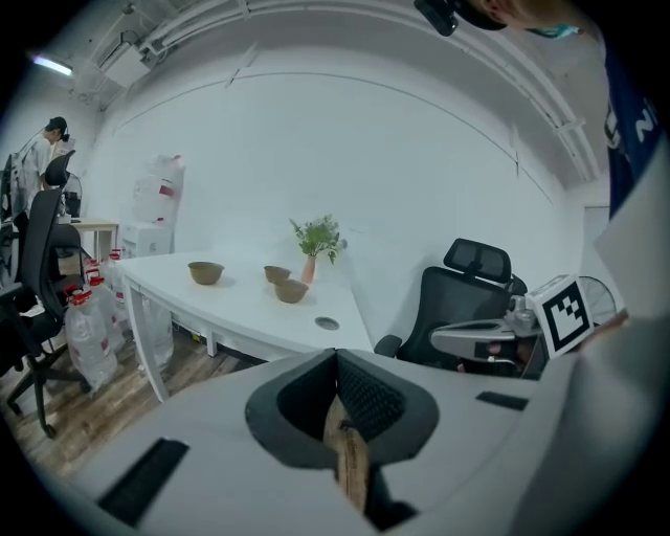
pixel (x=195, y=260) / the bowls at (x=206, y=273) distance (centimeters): 35.5
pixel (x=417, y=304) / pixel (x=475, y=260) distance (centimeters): 42.6
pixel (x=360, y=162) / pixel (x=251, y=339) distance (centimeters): 96.5
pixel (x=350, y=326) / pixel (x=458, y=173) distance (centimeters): 115.5
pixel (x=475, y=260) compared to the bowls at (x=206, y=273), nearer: bowls at (x=206, y=273)
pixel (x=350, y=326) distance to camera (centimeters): 43.1
